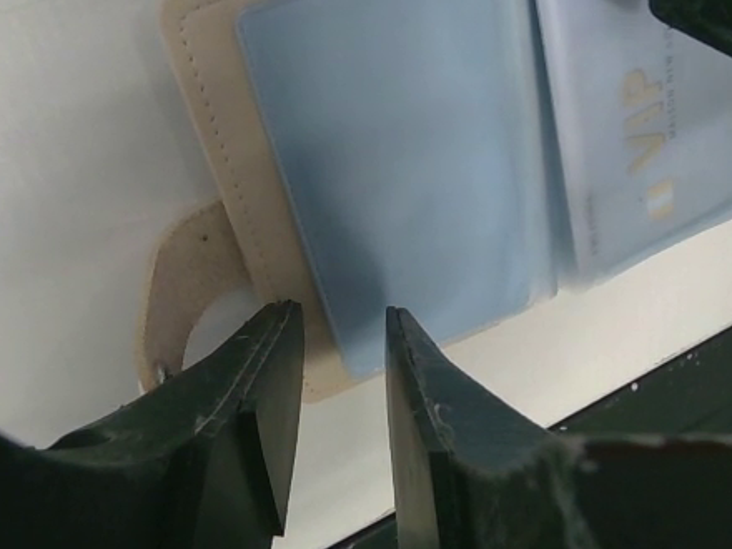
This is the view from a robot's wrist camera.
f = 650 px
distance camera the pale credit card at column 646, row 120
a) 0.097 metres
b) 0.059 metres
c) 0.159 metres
c)
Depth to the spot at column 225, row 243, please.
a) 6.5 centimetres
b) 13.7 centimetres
b)
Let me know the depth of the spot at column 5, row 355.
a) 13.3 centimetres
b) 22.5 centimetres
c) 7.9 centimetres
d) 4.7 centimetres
a)
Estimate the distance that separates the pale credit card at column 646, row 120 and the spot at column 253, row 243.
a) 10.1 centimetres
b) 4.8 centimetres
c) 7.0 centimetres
a)
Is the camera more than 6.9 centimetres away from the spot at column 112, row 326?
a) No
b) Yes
b)
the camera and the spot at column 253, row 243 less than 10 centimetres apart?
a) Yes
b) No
b)
